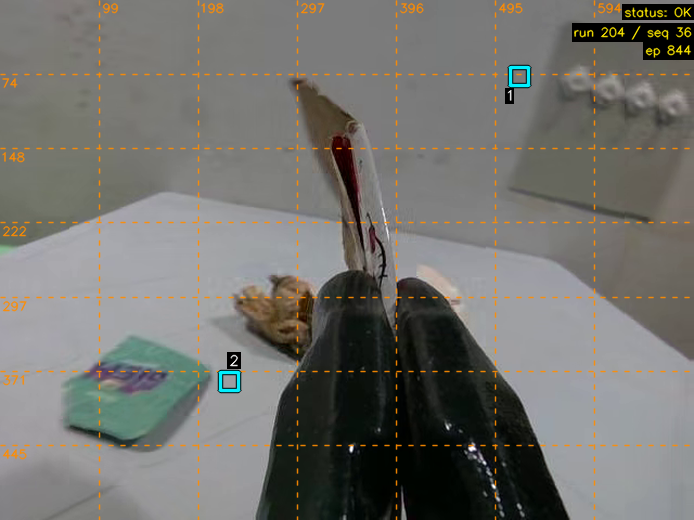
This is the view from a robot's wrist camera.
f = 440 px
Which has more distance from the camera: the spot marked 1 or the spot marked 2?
the spot marked 1

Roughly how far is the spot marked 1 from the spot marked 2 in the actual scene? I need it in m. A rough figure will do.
approximately 0.77 m

